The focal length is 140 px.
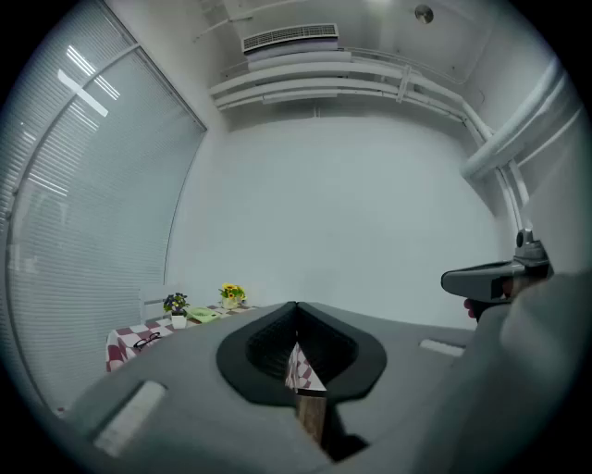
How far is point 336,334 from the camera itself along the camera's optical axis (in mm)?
60

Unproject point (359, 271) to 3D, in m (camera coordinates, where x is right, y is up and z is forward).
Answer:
(0.427, -0.242, 0.875)

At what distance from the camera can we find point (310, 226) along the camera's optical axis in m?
0.990

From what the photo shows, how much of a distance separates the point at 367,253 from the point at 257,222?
0.835 m

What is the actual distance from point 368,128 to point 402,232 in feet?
3.549

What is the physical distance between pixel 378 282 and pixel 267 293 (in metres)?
0.771

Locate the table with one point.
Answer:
[122, 339]

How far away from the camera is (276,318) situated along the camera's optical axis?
0.251 feet

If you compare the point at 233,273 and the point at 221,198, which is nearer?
the point at 233,273

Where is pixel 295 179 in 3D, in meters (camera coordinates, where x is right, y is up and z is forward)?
(-0.002, 0.462, 1.089)

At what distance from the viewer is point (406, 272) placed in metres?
0.814

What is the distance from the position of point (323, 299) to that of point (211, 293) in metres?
0.889

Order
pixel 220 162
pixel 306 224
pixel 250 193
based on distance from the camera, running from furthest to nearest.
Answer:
pixel 220 162 → pixel 250 193 → pixel 306 224

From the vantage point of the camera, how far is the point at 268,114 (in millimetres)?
1349

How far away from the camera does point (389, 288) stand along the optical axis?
0.816 metres

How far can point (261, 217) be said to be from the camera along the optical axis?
3.491 feet

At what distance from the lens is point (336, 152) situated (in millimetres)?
1085
